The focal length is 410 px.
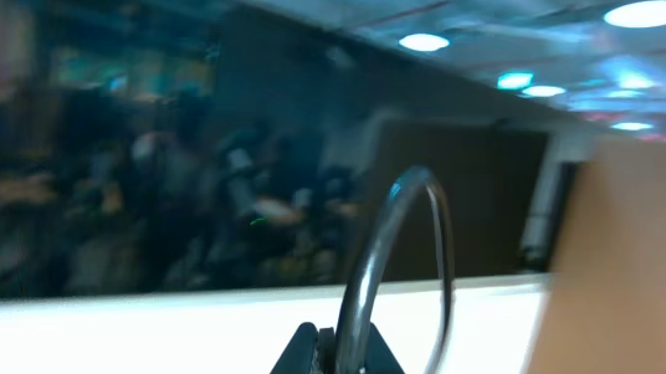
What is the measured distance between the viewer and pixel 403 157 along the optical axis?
2.631ft

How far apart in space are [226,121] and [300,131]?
12.4 cm

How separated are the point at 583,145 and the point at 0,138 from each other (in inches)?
44.92

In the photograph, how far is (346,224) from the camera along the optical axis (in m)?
0.758

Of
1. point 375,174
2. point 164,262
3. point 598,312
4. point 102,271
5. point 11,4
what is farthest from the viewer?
point 598,312

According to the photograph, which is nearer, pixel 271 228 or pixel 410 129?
pixel 271 228

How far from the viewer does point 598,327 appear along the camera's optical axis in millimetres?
908

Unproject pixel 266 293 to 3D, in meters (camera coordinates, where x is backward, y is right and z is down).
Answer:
(-0.660, -0.109, 0.176)

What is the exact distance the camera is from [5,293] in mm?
496

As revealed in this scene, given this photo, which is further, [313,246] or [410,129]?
[410,129]

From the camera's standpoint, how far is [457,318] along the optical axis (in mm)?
866

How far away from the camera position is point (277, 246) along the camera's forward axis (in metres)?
0.690

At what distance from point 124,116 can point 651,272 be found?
1043mm

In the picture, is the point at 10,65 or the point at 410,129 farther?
the point at 410,129

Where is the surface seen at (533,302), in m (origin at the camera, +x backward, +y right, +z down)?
(-1.010, 0.514, 0.296)

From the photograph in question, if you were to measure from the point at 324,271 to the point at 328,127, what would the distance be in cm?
26.3

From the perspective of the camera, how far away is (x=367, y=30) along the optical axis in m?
0.710

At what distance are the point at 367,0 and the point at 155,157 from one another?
0.433 meters

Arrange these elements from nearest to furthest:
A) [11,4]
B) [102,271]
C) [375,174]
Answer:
[11,4], [102,271], [375,174]

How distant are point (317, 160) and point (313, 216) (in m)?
0.099

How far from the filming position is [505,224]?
0.993 metres

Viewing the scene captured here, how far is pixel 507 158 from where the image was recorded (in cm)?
95.8

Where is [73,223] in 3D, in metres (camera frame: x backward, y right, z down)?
(-0.527, -0.339, 0.047)
